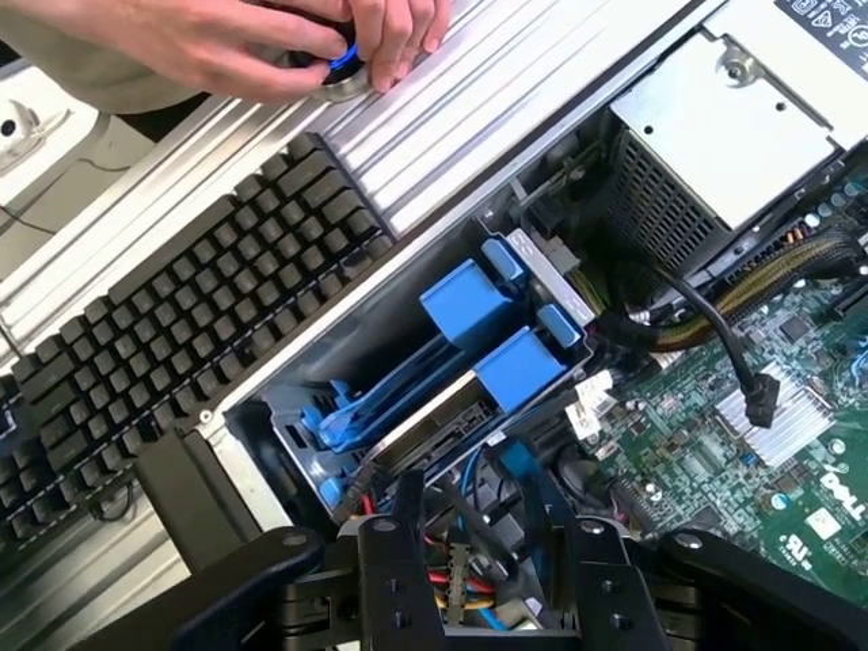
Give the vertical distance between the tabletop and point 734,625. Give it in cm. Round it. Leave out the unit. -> 25
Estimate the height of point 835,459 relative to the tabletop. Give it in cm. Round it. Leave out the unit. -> 3
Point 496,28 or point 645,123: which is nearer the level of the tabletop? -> point 496,28
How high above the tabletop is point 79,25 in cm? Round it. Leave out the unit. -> 13
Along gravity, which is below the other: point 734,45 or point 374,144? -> point 374,144
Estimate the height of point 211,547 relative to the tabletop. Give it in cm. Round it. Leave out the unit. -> 17
